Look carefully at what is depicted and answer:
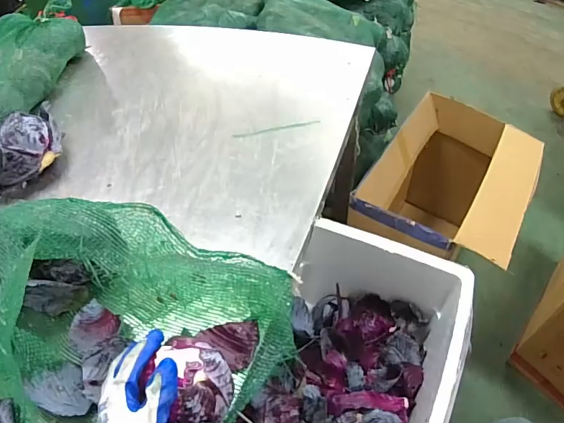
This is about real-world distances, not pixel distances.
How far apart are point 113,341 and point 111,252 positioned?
0.12 meters

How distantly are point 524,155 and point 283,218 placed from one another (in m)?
0.90

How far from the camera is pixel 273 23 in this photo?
1405 mm

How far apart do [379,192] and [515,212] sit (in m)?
0.38

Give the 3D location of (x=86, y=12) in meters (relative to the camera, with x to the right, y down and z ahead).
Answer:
(-1.049, -1.162, 2.151)

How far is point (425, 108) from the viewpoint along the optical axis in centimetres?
138.5

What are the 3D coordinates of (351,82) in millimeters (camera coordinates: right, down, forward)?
(160, -287, 954)

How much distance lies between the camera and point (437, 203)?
184.8 cm

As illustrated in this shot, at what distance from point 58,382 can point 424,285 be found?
2.522 feet

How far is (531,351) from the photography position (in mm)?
1218

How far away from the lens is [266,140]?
0.81 meters

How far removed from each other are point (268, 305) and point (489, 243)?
2.226 ft

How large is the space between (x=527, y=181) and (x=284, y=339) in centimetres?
92.1

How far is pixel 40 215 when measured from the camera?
0.52 m

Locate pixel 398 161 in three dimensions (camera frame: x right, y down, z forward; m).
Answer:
(0.345, -0.150, 1.265)

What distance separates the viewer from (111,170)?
2.549ft

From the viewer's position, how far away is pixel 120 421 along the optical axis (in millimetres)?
368

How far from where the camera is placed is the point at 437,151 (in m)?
1.59
